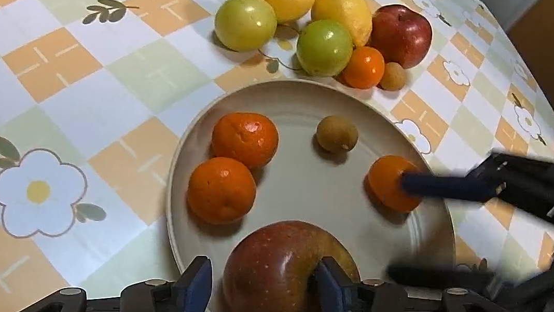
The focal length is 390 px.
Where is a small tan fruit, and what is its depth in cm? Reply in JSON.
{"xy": [336, 136], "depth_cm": 25.9}
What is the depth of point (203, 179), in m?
0.197
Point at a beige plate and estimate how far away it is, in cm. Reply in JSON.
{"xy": [308, 185], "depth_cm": 25.6}
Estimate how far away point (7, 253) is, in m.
0.172
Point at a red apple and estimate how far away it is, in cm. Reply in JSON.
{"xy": [403, 32], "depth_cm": 31.7}
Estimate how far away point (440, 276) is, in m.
0.154
